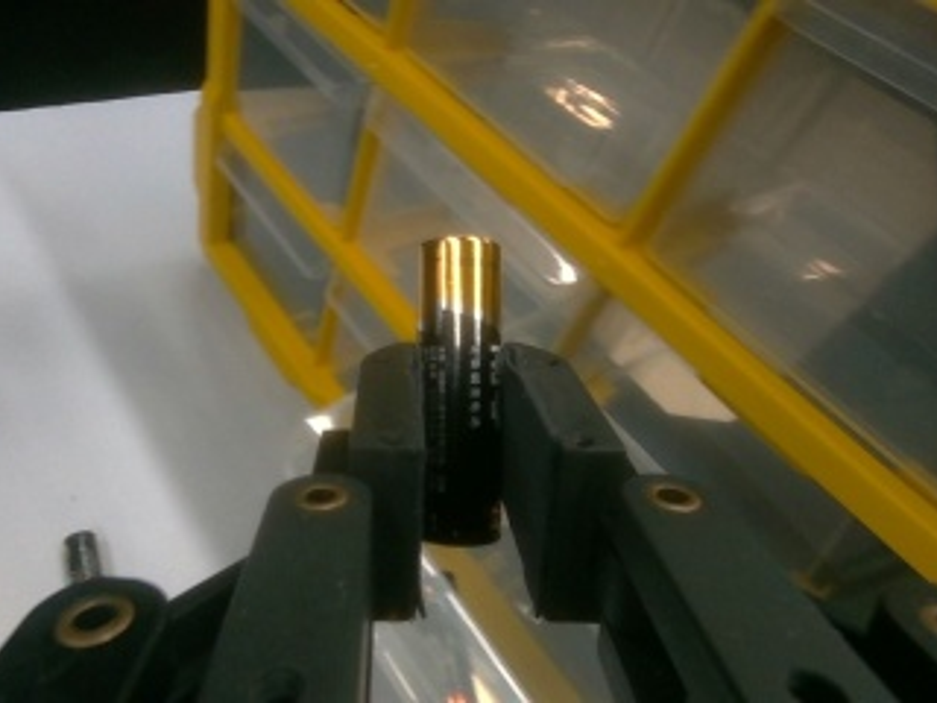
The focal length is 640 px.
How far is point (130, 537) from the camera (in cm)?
31.1
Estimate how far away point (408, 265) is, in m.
0.285
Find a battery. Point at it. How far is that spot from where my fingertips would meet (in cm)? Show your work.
Where the fingertips would meet: pixel (450, 400), depth ~ 11.2 cm
Battery: pixel (458, 297), depth ~ 10.7 cm
Ahead = object depth - fingertip depth = 10.7 - 11.2 = -0.5 cm
Right of the fingertips ~ 0.1 cm
Down from the fingertips ~ -1.8 cm
Total distance = sqrt(ahead**2 + right**2 + down**2) = sqrt((-0.5)**2 + 0.1**2 + (-1.8)**2) = 1.9 cm
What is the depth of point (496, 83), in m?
0.215
